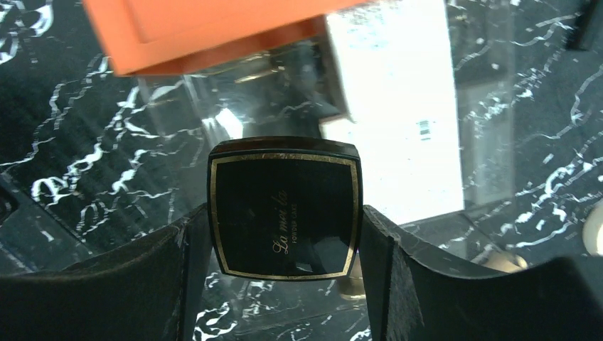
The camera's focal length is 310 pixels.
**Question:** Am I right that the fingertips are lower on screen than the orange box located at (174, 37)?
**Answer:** yes

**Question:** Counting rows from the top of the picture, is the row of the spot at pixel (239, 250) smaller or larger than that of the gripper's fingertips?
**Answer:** larger

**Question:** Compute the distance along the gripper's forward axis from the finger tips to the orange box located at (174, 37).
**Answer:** 1.3 inches

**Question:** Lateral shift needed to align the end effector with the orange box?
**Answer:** 1.6 inches to the left

